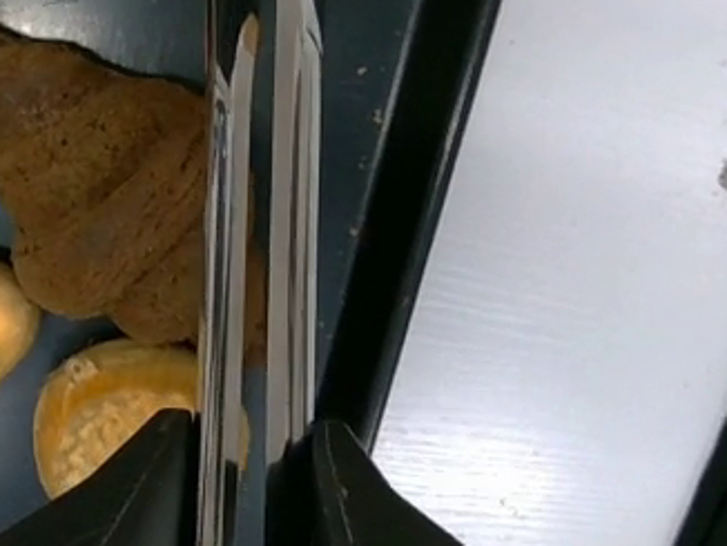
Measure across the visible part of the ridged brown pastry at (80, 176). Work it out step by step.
Actual size: about 6.9 cm
Edge pixels: (77, 317), (84, 52)
Apparent size = sqrt((84 - 77)^2 + (317 - 52)^2) = 265 px
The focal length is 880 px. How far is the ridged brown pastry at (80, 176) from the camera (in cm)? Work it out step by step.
Depth = focal length * actual size / apparent size = 880 * 6.9 / 265 = 22.9 cm
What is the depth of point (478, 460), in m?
0.316
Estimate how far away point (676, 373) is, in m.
0.316
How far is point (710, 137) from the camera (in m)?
0.286
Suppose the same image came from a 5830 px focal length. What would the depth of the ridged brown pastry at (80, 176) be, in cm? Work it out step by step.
Depth = focal length * actual size / apparent size = 5830 * 6.9 / 265 = 151.8 cm
